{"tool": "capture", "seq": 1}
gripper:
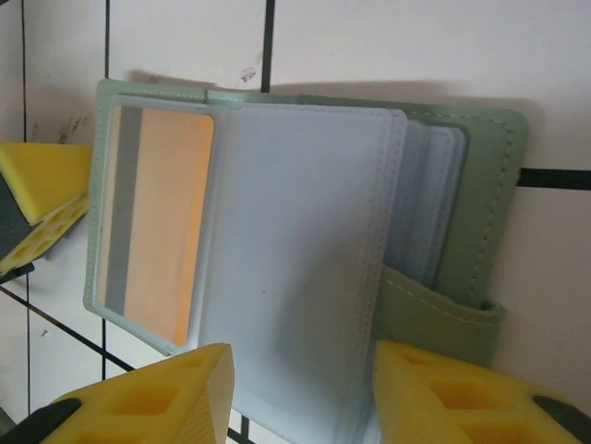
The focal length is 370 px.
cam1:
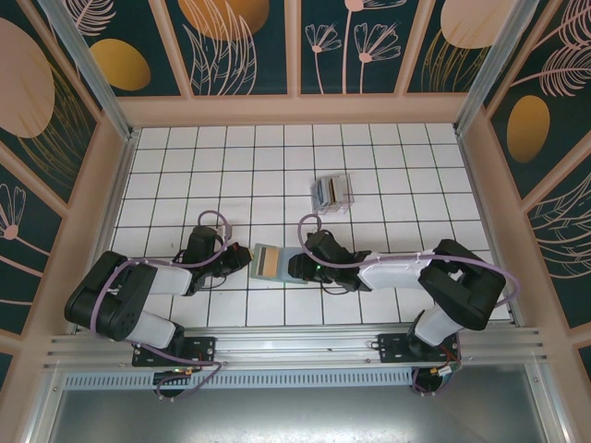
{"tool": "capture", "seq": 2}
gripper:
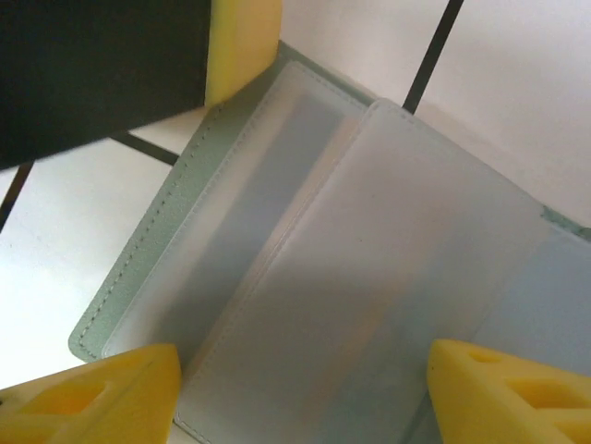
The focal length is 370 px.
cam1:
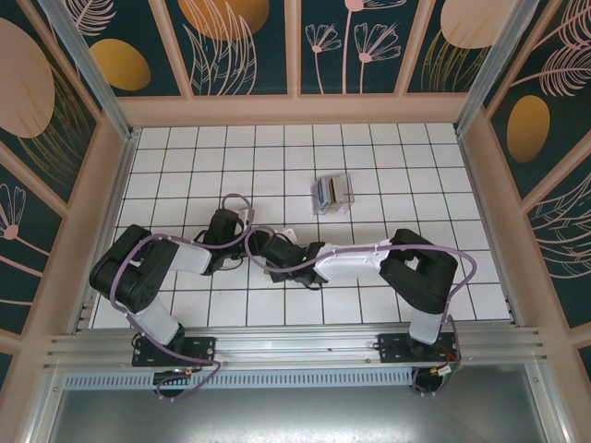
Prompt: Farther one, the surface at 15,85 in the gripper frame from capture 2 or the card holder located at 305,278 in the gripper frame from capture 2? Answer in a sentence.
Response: Seen from the camera, of the surface at 15,85 in the gripper frame from capture 2 and the card holder located at 305,278 in the gripper frame from capture 2 the further one is the card holder located at 305,278 in the gripper frame from capture 2.

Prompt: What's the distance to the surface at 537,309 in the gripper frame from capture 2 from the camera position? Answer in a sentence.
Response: The estimated depth of the surface at 537,309 in the gripper frame from capture 2 from the camera is 9.3 centimeters.

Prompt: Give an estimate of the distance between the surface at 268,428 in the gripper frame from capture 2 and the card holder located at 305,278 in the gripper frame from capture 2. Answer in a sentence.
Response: The distance separating the surface at 268,428 in the gripper frame from capture 2 and the card holder located at 305,278 in the gripper frame from capture 2 is roughly 4.0 centimeters.

